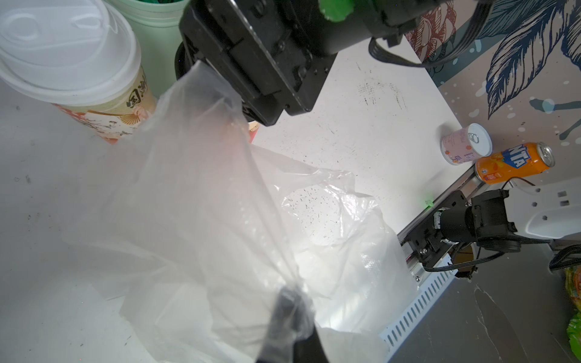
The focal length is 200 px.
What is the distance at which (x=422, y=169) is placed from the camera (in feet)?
1.531

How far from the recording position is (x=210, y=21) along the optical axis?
3.57 inches

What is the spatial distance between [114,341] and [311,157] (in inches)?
14.27

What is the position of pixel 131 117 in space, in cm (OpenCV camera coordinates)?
(-15.3, -5.5, 19.8)

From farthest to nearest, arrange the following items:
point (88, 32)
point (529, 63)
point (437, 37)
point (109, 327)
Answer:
point (437, 37), point (529, 63), point (109, 327), point (88, 32)

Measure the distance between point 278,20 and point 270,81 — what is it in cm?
2.5

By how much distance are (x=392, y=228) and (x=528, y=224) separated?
0.177 m

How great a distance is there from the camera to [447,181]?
482 millimetres

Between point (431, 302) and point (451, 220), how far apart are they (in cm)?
15.0

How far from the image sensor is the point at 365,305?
12.98 inches

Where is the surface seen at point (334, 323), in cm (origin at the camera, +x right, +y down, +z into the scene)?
(6.9, 20.5, 30.5)

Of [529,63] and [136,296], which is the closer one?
[136,296]

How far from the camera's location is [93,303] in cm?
24.5

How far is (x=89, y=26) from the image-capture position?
0.481 ft

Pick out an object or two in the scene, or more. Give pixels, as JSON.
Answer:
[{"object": "clear plastic carrier bag", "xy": [188, 204]}]

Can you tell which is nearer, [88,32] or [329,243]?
[88,32]

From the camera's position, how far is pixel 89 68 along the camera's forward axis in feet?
0.469

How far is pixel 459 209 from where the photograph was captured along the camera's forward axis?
38.7 centimetres
